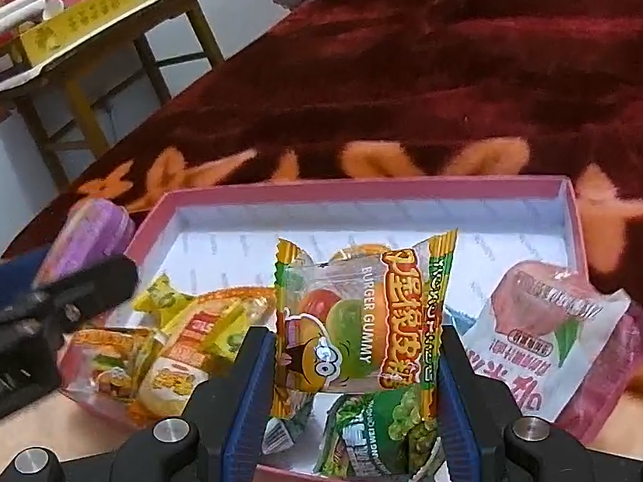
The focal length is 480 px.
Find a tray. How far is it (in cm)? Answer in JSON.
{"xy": [212, 239], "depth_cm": 33.5}
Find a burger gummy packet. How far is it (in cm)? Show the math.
Position in the image: (360, 319)
Edges: (277, 320), (441, 325)
Apparent size = √((441 - 277)² + (325 - 320)²) = 164 px
Real size ≈ 4.0 cm
Depth = focal length · real size / apparent size = 480 · 4.0 / 164 = 11.7 cm
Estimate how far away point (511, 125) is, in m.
0.371
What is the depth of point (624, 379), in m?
0.143
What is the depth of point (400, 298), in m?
0.113
